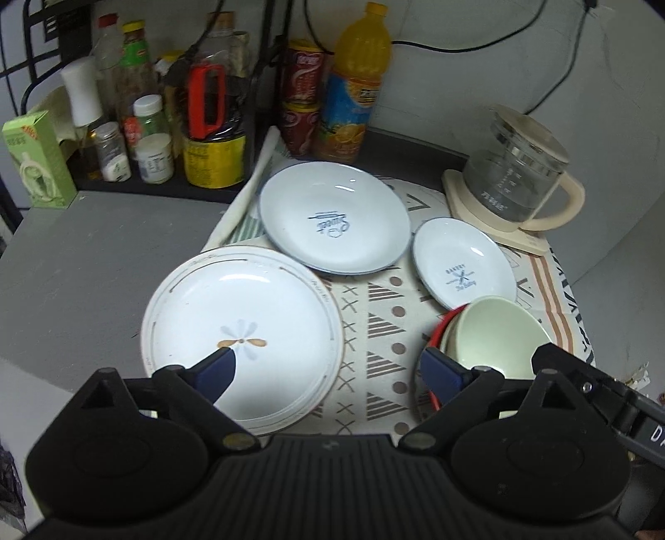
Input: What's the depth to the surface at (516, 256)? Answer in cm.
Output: about 49.6 cm
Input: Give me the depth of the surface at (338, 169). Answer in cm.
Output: about 45.8 cm
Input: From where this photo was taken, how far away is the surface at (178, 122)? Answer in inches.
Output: about 14.5 in
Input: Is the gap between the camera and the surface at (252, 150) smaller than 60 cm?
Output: yes
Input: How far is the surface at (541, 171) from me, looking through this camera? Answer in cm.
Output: about 37.3 cm
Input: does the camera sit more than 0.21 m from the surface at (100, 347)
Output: yes
